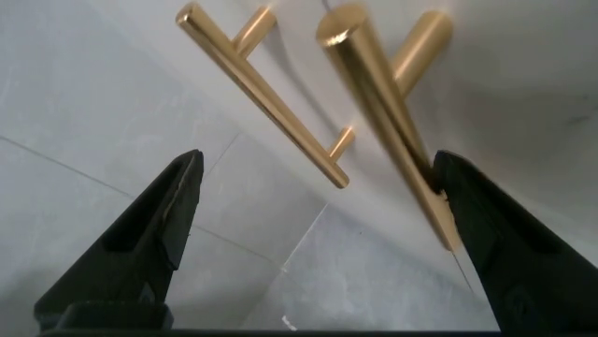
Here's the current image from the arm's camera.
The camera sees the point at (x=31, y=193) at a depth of 43.9 centimeters.
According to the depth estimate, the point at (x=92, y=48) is 41.5 centimeters from the camera.
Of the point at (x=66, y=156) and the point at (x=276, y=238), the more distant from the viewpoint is the point at (x=276, y=238).
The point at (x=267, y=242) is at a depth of 79.3 centimeters.
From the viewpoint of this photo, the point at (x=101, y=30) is 41.2 centimeters away.
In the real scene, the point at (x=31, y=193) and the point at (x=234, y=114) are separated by 32.2 centimeters, point to point.
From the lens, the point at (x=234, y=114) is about 53.8 centimeters away.
